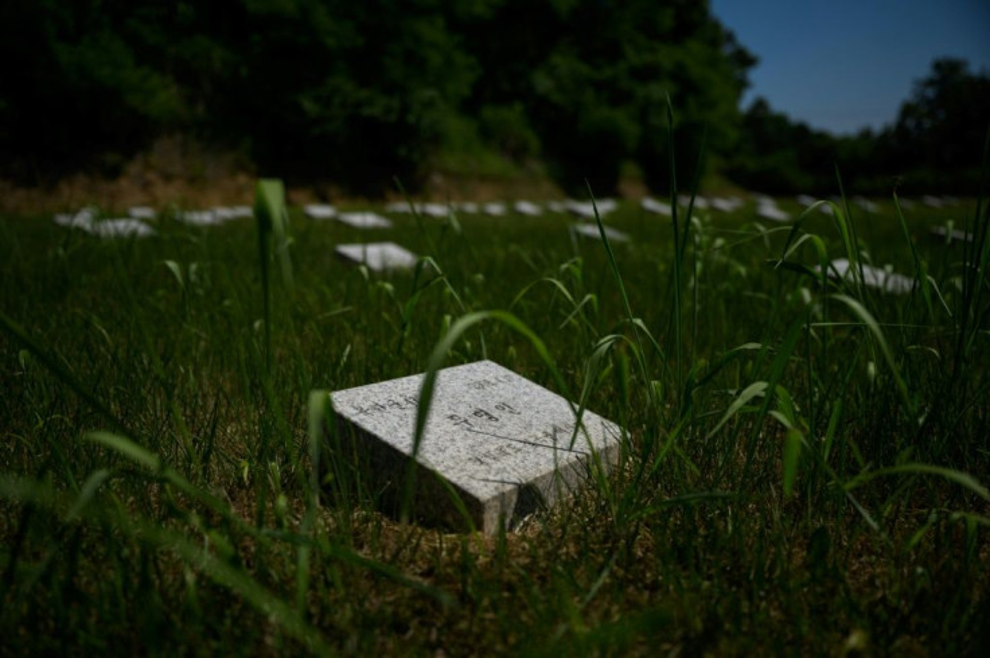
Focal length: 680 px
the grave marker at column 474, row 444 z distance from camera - 106.9cm
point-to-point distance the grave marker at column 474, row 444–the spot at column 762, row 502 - 44.2cm
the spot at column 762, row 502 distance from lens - 101.3cm
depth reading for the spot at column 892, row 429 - 107.3cm
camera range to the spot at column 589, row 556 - 95.7cm
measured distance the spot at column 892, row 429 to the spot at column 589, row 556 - 53.3cm
